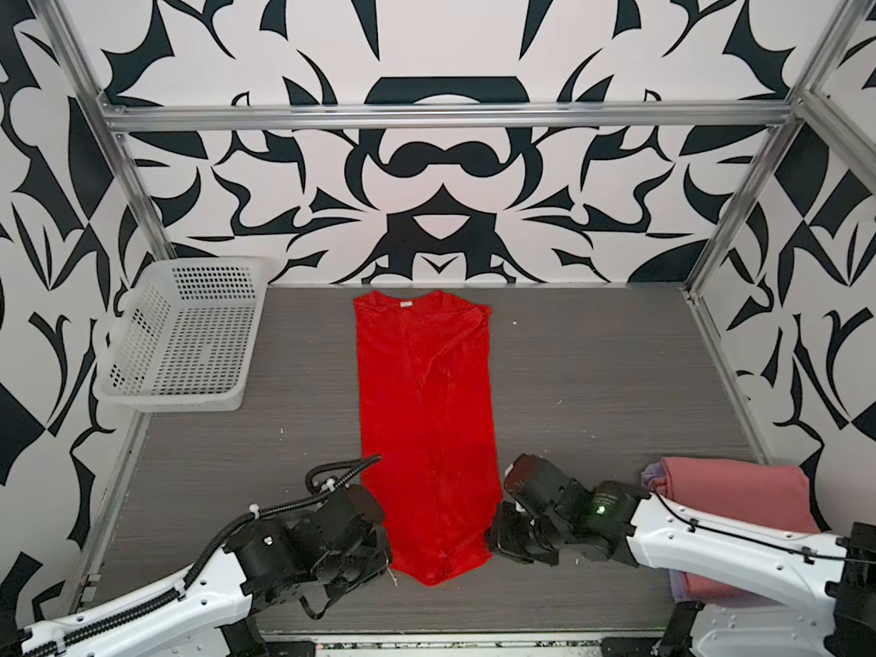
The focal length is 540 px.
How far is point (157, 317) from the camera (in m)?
1.136
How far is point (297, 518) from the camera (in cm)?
61.5
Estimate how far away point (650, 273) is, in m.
1.248
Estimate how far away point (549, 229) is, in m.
1.175
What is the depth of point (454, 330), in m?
1.150
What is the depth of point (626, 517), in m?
0.576
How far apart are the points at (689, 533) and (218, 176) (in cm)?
99.3
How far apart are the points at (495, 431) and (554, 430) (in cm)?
11.1
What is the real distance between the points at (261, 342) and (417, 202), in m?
0.437
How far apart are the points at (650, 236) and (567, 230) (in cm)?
18.5
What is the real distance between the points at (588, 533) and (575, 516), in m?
0.036
